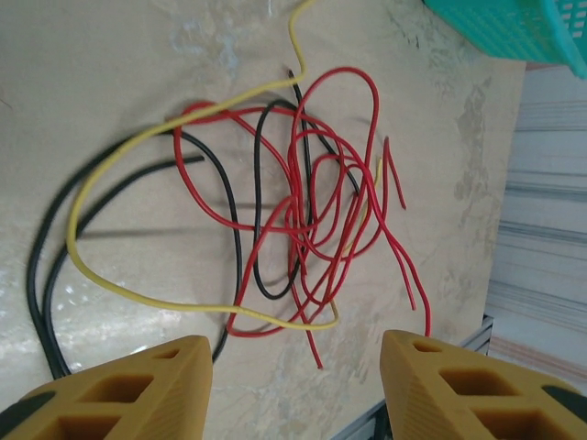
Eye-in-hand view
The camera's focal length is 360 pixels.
At what distance from the camera does the spot at pixel (207, 204) appear (cm)? Answer in a sentence.
Answer:
I'd say 20.2 cm.
need distance the spot at pixel (96, 203) to the spot at pixel (411, 321)
Measure in cm. Tell me briefly.
Answer:
Approximately 37.1 cm.
Estimate how far the spot at pixel (186, 188) lies from the spot at pixel (330, 237) in the physical scene. Measure in cm. Tell me briefly.
Answer:
Somewhere around 12.6 cm.
What depth would a depth sensor at the camera report for the spot at pixel (24, 97) (cm)? Tell me briefly.
Answer:
About 13.7 cm.
Depth to the spot at pixel (411, 321), please. Measure in cm. Tell me briefly.
Answer:
Approximately 42.2 cm.
Between the spot at pixel (19, 124) and the spot at pixel (186, 188), which is nearer the lens? Answer in a sentence.
Answer:
It looks like the spot at pixel (19, 124) is nearer.
